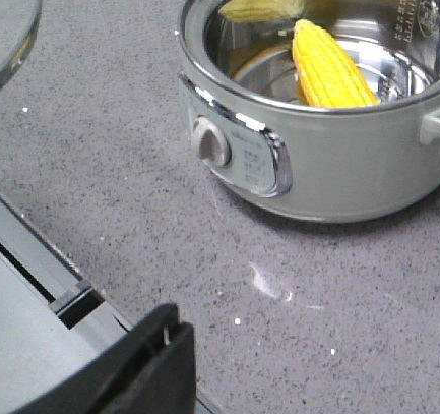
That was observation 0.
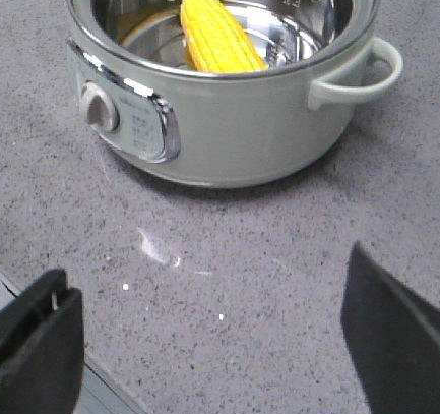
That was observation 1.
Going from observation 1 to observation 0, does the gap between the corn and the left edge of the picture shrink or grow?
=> grow
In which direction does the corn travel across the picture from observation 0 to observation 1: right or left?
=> left
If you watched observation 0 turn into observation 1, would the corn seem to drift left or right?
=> left
